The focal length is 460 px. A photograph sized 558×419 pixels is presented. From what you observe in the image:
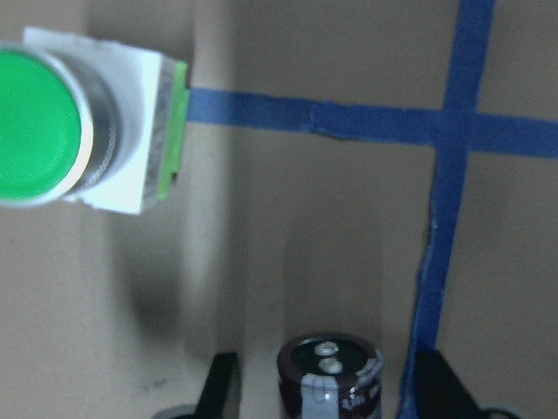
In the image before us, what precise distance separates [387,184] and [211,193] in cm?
5.3

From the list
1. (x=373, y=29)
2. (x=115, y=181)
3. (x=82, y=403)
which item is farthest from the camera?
(x=82, y=403)

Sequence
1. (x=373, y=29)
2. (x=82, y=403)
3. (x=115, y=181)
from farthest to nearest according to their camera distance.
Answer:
(x=82, y=403) → (x=373, y=29) → (x=115, y=181)

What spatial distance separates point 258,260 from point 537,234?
0.09 metres

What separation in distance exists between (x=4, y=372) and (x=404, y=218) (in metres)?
0.14

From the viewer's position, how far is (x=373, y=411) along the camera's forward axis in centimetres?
12.5

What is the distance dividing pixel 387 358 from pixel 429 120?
77mm

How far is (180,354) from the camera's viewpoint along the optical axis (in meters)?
0.15

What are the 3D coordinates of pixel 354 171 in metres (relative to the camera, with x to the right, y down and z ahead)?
(0.022, -0.011, 0.137)

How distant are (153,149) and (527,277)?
0.12m

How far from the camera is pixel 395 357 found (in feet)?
0.49

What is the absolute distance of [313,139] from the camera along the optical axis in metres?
0.14

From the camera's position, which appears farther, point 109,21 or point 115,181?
point 109,21

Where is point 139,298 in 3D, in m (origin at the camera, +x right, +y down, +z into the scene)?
(-0.044, 0.028, 0.148)

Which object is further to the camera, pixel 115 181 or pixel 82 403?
pixel 82 403

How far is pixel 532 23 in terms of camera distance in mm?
127

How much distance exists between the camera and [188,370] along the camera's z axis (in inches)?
5.99

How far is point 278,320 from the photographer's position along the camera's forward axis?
147mm

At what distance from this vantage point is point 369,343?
13.9 cm

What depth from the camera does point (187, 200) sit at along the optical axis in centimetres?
14.0

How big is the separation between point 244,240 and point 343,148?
0.135 ft

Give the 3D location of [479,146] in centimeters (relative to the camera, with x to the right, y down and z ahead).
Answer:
(5.9, -1.9, 13.4)

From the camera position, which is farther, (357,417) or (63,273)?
(63,273)
